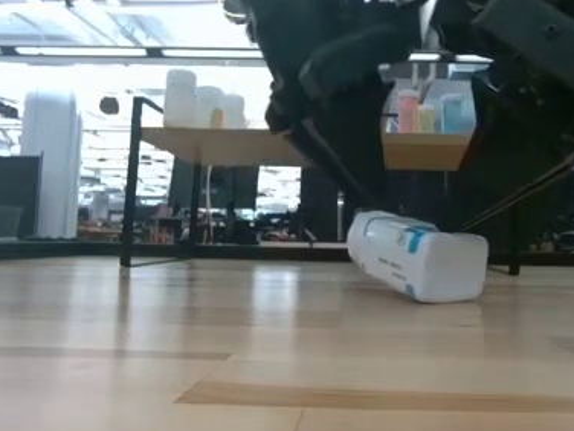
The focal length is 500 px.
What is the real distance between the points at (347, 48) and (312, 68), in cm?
2.1
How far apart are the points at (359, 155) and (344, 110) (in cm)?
2.9
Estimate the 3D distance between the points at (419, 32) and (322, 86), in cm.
12.2
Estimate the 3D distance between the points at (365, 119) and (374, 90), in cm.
2.5
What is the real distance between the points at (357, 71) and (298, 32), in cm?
7.9
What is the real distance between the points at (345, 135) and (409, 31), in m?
0.089
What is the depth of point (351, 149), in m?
0.316
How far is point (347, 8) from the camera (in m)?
0.325
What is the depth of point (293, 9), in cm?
31.3
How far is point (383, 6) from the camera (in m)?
0.335
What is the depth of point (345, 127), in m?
0.315
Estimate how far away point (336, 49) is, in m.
0.254
